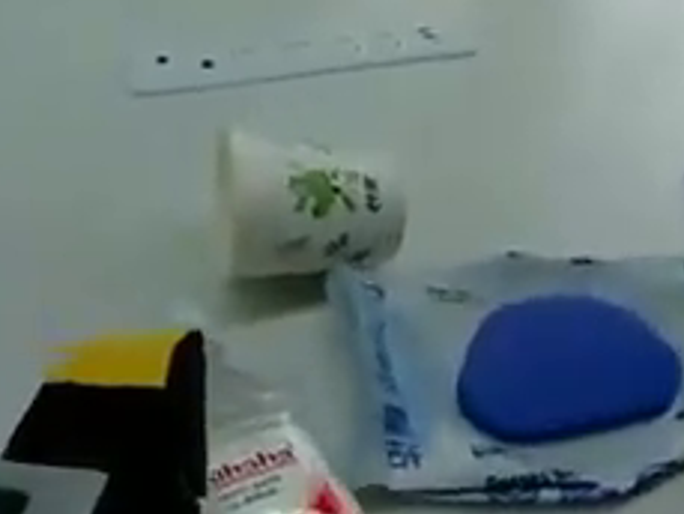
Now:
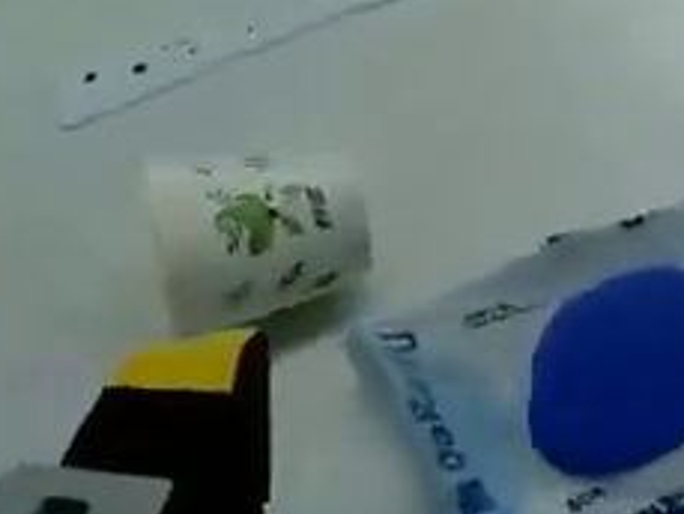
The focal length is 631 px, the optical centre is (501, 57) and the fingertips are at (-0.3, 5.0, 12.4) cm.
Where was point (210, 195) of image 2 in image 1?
[287, 163]
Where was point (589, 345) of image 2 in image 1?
[522, 341]
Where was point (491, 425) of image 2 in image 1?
[425, 374]
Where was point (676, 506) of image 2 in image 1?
[564, 480]
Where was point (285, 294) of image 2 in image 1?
[329, 258]
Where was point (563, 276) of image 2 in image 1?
[509, 285]
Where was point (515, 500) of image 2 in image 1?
[428, 433]
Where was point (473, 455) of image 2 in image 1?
[404, 390]
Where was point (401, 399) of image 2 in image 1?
[362, 331]
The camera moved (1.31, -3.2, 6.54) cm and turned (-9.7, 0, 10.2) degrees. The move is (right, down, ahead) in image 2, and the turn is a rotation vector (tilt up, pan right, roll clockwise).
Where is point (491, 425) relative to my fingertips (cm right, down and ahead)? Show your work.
Same point in image 1: (425, 374)
Lens distortion: large, but it has little effect on this depth
Corrected for the turn = (425, 374) rotated by (9.7, 0, -10.2) degrees = (475, 258)
Shift in y = 258 - 425 = -167 px
Pixels from centre = 258 - 57 = 201 px
Depth = (focal length · move down - pixels from centre · move ahead) / shift = (631 · (-3.2) - 201 · 6.54) / (-167) = (-2019.2 - 1314.54) / (-167) = -3333.74 / (-167) = 20.0 cm
Right of the camera ≈ -0.4 cm
Down from the camera ≈ 13.4 cm
Offset = (right, down, depth) - fingertips = (-0.4, 13.4, 20.0) - (-0.3, 5.0, 12.4) = (-0.1, 8.4, 7.6) cm
Would the fingertips close on that exact spot? no
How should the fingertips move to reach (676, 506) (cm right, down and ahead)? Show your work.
Same point in image 1: (564, 480)
Lens distortion: too large to triangulate
Estimated depth ≈ 17.6 cm
Right of the camera ≈ 6.2 cm
Down from the camera ≈ 16.0 cm
Offset = (right, down, depth) - fingertips = (6.2, 16.0, 17.6) - (-0.3, 5.0, 12.4) = (6.5, 11.0, 5.2) cm
Would the fingertips close on that exact spot? no
